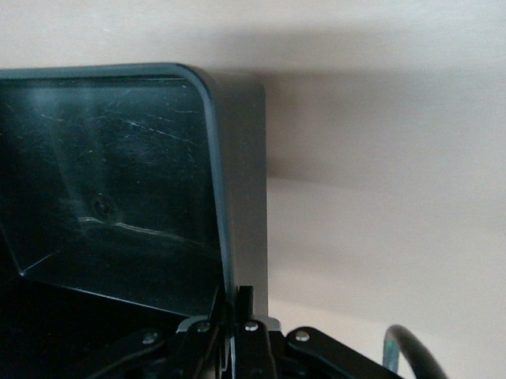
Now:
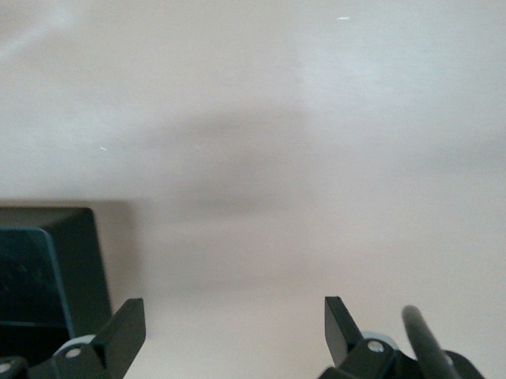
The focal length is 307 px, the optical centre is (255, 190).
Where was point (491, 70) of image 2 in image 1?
out of view
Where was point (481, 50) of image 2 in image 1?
out of view
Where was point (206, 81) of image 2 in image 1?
out of view
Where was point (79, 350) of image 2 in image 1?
on the gripper
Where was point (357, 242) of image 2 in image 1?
[295, 218]
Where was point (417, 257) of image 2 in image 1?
[370, 260]
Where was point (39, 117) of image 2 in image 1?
out of view
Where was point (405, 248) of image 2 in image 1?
[356, 243]
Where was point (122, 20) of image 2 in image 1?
out of view
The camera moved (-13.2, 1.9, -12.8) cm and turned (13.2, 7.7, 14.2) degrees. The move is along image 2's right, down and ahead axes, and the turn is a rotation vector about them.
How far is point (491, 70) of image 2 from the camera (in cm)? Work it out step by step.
In image 1: out of view, so can't triangulate
Estimated depth ≈ 35.5 cm
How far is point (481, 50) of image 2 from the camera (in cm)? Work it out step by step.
In image 1: out of view, so can't triangulate
Estimated depth ≈ 35.1 cm
